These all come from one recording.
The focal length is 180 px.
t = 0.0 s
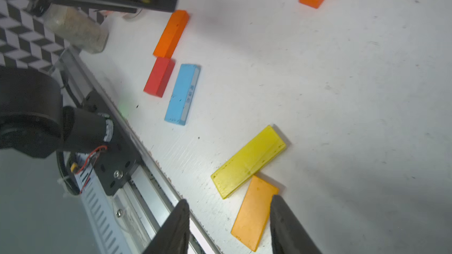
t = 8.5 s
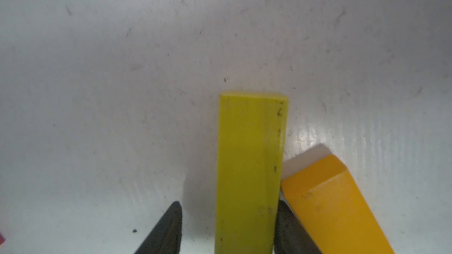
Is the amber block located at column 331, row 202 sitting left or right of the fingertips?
Right.

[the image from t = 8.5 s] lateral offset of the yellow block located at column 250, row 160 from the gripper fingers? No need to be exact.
Right: 9 mm.

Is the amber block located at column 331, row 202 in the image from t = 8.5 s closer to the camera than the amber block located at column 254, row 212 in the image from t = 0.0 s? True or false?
True.

